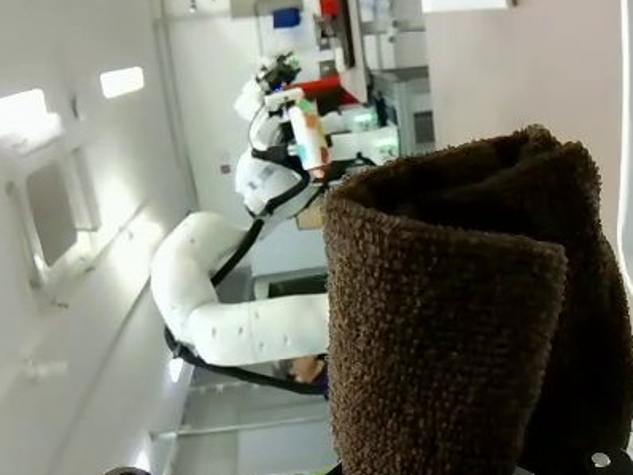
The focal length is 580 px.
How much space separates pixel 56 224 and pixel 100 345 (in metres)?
0.823

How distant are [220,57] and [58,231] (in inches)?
126.14

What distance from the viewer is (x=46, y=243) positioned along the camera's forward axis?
2.973 m

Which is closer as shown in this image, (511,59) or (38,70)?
(511,59)

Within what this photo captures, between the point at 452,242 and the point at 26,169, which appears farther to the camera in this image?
the point at 26,169

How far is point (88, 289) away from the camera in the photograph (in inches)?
132.83

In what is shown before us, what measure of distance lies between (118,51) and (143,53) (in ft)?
2.140

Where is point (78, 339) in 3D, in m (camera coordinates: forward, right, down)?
(3.152, -1.388, 0.580)

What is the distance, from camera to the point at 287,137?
116.9cm

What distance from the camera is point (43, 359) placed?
2.722 meters

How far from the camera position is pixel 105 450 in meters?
3.178

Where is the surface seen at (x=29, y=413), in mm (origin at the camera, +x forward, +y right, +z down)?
(2466, -1388, 830)

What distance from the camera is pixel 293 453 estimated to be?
13.354ft

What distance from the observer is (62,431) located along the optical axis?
8.987 feet

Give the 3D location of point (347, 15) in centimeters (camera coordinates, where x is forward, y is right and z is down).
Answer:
(224.3, 11.8, -90.6)

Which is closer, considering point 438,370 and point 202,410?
point 438,370

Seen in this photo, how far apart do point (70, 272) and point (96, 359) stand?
0.554m

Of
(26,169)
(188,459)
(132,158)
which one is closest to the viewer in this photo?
(26,169)

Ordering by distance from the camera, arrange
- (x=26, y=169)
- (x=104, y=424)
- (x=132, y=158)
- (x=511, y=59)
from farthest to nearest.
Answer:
(x=132, y=158)
(x=104, y=424)
(x=26, y=169)
(x=511, y=59)

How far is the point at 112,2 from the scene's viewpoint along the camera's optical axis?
4.350m

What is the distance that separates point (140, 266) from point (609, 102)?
14.137 feet

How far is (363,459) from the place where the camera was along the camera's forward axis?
0.094m

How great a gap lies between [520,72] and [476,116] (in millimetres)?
206
